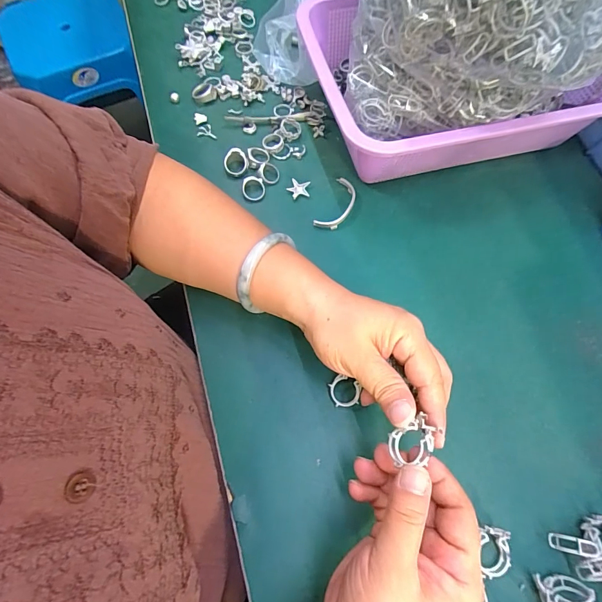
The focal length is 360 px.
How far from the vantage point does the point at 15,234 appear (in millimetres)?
185

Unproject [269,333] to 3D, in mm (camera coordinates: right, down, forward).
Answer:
(-28, 29, 320)

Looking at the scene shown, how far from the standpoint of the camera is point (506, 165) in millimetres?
403

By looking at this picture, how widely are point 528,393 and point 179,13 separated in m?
0.60

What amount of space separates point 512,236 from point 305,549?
34.5 cm

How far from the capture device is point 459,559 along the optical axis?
0.19 meters

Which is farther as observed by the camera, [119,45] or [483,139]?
[119,45]

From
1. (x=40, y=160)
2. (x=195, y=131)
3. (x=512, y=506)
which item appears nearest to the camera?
(x=40, y=160)

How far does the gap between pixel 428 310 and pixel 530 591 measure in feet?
0.71

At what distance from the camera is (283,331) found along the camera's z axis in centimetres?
32.0

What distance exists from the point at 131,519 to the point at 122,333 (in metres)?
0.10

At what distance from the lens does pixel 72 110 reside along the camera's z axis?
239mm

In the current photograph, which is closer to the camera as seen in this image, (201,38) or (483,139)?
(483,139)

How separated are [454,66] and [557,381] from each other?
0.891ft

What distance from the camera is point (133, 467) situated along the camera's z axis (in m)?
0.19

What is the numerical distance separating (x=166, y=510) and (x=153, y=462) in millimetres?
28

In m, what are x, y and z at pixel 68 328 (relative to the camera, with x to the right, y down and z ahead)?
(-0.119, 0.014, 0.185)

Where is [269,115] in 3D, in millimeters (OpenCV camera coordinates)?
(-37, -215, 416)

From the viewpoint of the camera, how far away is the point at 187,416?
24.3cm

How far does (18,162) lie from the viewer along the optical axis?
0.20 m

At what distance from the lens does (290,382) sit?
303mm

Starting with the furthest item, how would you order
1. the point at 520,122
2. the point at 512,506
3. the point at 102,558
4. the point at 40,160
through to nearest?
1. the point at 520,122
2. the point at 512,506
3. the point at 40,160
4. the point at 102,558

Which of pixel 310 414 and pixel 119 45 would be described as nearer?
pixel 310 414
